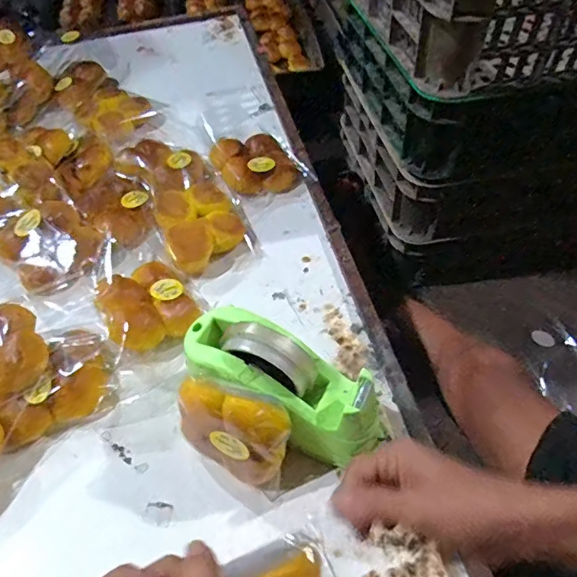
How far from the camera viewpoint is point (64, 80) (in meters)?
0.908

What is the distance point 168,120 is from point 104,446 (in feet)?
1.913

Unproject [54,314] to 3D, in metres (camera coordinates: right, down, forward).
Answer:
(-0.293, 0.032, 0.614)

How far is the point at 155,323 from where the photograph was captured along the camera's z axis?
564 millimetres

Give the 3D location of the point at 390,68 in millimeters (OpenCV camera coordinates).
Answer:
(160, -344, 768)

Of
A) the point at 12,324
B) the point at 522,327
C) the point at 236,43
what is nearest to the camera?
the point at 12,324

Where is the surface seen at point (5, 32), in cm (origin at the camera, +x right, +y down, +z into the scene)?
(-59.9, -54.2, 103.8)

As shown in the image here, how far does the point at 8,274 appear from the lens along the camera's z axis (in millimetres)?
659

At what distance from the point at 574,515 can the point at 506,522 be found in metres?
0.040

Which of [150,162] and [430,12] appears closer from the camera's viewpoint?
[430,12]

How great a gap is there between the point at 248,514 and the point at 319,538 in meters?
0.071

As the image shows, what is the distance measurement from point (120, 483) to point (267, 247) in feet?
1.129

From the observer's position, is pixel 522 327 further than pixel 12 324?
Yes

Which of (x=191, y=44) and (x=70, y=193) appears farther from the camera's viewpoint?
(x=191, y=44)

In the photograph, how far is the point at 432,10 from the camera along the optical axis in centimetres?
60.8

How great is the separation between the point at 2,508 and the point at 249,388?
279 millimetres

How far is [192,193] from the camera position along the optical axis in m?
0.686

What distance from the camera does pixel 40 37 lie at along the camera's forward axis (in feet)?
5.904

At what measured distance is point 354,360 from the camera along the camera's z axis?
569 millimetres

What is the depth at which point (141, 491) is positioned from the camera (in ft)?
1.589

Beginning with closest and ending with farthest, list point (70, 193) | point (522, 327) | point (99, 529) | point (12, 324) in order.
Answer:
1. point (99, 529)
2. point (12, 324)
3. point (70, 193)
4. point (522, 327)

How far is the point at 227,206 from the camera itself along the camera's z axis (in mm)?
696

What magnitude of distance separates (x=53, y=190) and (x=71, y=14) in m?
1.269
